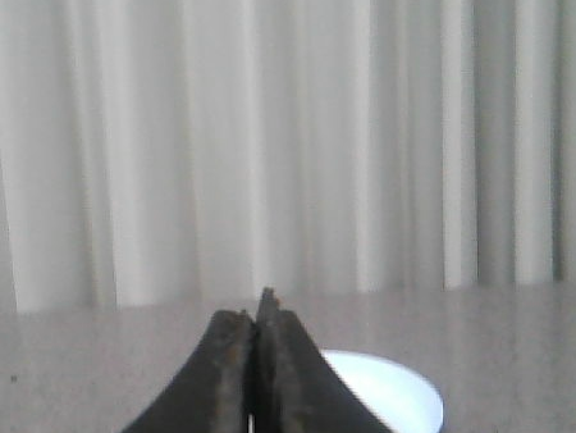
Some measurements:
**How far is pixel (251, 181) from pixel (408, 99)? [inches] Just the number.**
8.2

**Tell me which of pixel (561, 404) and pixel (368, 179) is more distant from the lens.**
pixel (368, 179)

**Find the depth of pixel (338, 342). [inches] Just the number.**
24.2

**How far is pixel (408, 99) from me, looking through this camera? [inches] Just the number.**
29.3

**Work out how far pixel (159, 68) is from the camera's viewpoint. [inches] Just the number.**
28.8

**How far do you reckon pixel (368, 179) is from pixel (561, 404)? [inches] Just the number.**
13.8

**Along the viewing direction, how far away is pixel (169, 274)? [inches] Just the number.**
30.3

